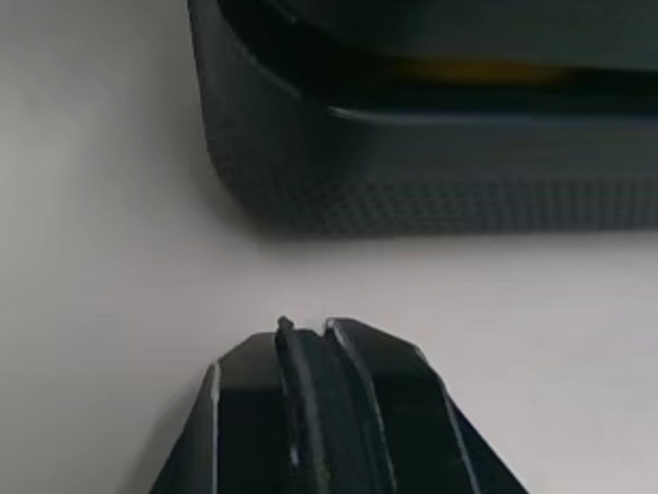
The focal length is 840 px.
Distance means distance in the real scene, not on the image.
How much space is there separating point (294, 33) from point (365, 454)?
0.131 feet

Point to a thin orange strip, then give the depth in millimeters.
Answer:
(495, 71), 83 millimeters

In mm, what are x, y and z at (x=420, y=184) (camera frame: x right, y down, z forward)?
(10, -7, 95)

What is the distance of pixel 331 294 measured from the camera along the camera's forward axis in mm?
108

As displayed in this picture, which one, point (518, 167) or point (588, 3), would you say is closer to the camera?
point (588, 3)

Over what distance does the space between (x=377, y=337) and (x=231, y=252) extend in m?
0.031

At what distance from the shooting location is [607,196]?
10.4 centimetres

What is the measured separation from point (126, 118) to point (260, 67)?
37mm

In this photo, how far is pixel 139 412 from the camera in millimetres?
96

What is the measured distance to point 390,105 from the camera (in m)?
0.082

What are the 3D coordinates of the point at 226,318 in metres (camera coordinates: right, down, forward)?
(-0.013, 0.009, 0.104)

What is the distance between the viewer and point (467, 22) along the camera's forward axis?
72 mm

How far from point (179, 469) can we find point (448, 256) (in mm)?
56

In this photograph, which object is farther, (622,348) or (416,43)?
(622,348)

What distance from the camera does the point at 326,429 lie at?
66 millimetres

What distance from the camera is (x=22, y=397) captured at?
0.308 feet

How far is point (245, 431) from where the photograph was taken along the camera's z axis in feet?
0.220
